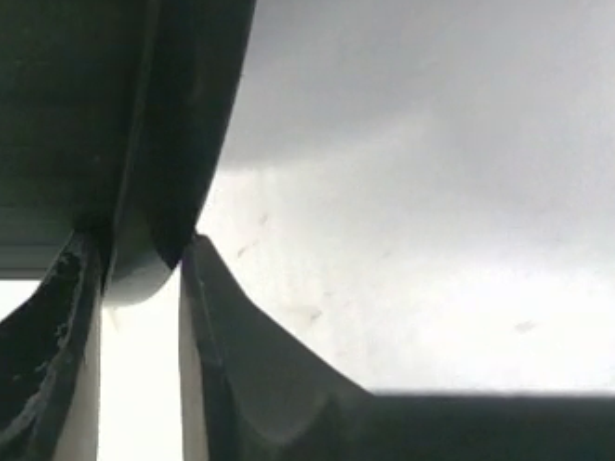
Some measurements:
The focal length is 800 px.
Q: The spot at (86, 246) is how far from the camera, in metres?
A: The camera is 0.126 m from the spot at (86, 246).
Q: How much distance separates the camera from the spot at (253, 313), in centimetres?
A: 10.2 cm.
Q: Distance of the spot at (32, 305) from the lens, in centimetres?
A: Looks like 9.8 cm.
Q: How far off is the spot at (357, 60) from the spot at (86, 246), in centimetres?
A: Straight line: 16.6 cm.
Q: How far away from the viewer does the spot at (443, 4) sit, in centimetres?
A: Around 25.9 cm.
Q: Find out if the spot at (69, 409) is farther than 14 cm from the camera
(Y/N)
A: N
